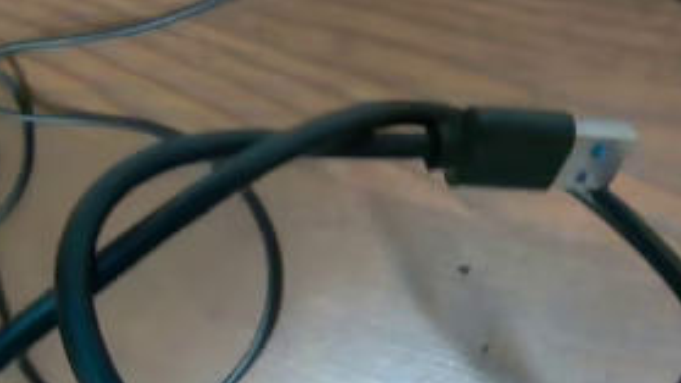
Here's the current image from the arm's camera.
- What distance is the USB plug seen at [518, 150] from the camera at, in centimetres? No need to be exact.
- 13 cm
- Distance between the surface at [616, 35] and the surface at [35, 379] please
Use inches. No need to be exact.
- 13 in
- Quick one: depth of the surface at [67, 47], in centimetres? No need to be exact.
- 42 cm
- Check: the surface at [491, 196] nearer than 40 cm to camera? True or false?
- true
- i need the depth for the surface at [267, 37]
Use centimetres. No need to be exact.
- 37 cm
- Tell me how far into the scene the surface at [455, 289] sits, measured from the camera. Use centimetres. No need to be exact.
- 33 cm
